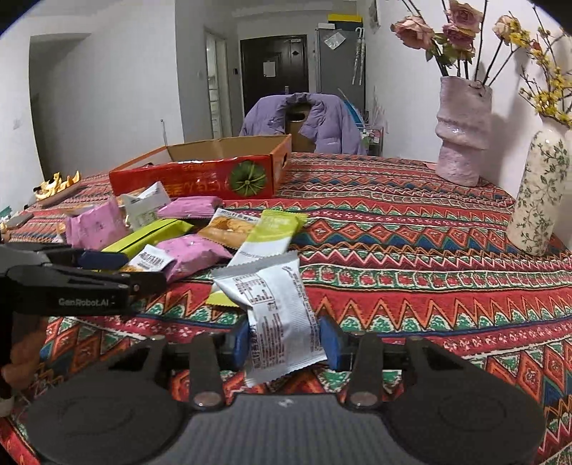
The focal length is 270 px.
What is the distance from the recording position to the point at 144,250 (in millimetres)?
252

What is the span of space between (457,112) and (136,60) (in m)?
3.256

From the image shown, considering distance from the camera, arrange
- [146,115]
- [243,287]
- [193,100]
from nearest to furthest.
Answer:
[243,287] < [146,115] < [193,100]

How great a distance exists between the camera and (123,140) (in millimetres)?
2589

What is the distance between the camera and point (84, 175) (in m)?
2.896

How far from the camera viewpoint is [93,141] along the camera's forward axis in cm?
259.9

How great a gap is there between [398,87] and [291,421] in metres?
1.723

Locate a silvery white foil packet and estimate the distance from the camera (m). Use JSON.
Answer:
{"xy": [275, 311], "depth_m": 0.130}

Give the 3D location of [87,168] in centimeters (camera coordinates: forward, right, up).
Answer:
(283.0, -285.3, 127.8)

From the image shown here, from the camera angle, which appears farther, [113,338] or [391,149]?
[391,149]

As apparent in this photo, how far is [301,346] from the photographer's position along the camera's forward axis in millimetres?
133

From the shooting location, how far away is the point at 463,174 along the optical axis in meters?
0.458

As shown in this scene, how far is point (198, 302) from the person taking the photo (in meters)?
0.217

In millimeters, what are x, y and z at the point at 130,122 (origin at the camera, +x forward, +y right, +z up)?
(2458, -1876, 1615)

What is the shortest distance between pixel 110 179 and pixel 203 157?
248mm

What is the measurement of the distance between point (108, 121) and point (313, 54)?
3392 millimetres

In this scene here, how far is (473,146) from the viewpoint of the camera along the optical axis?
409mm
